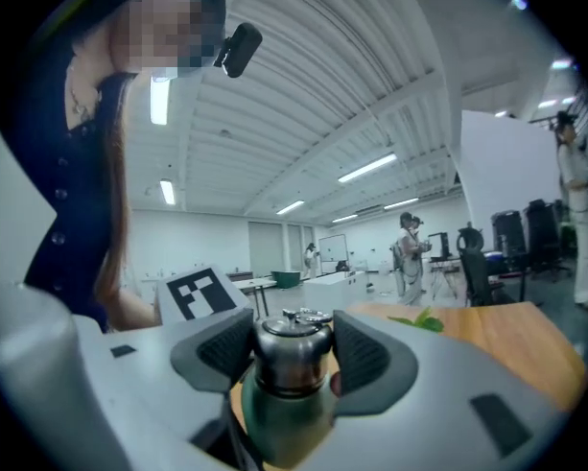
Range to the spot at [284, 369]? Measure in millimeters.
62 mm
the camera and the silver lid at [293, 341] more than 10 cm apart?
no
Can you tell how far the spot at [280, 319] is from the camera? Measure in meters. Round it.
0.08 m
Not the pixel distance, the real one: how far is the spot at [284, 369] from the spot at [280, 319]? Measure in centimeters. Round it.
3 cm
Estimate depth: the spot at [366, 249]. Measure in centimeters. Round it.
492 cm
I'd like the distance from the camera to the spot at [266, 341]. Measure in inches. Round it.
3 in
